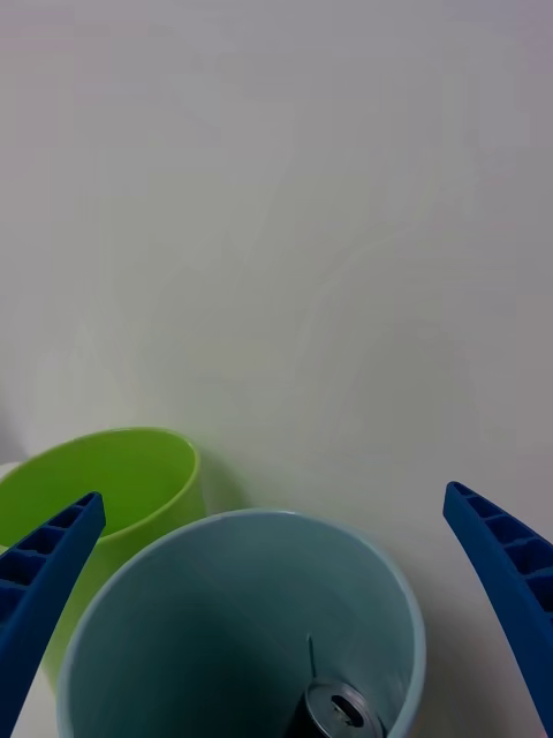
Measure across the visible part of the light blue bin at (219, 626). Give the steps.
Actual size ≈ 16.3 cm
Edge pixels: (80, 624), (422, 624)
Size in the image = 422 − 80 = 342 px
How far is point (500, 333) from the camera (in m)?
0.209
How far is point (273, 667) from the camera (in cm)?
29.8
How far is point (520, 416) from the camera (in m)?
0.217
